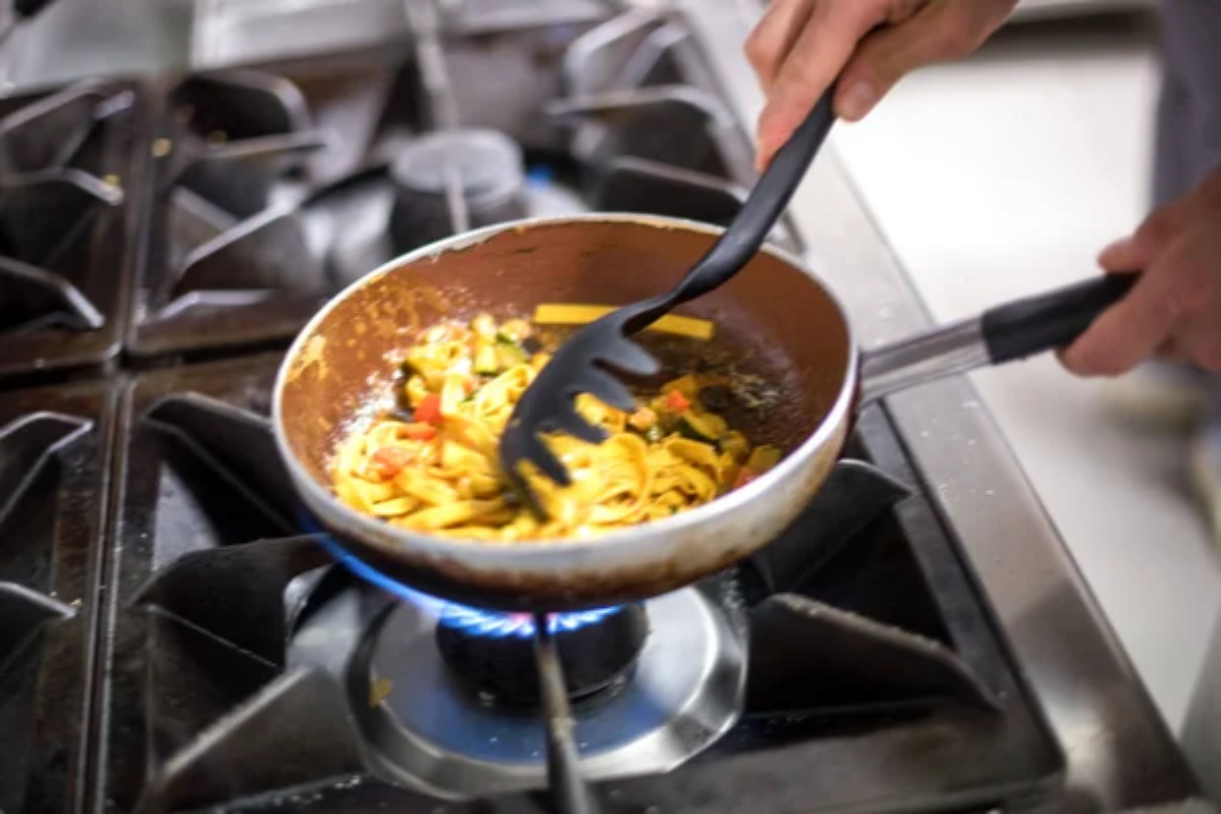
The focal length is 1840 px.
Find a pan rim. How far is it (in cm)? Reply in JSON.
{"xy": [548, 546], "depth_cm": 71.6}
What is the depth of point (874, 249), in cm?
105.4
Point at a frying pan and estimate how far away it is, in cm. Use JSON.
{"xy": [627, 269], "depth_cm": 91.8}
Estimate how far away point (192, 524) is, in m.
0.913
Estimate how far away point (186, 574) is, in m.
0.839
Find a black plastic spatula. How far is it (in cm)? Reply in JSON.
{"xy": [623, 322], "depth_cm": 83.3}
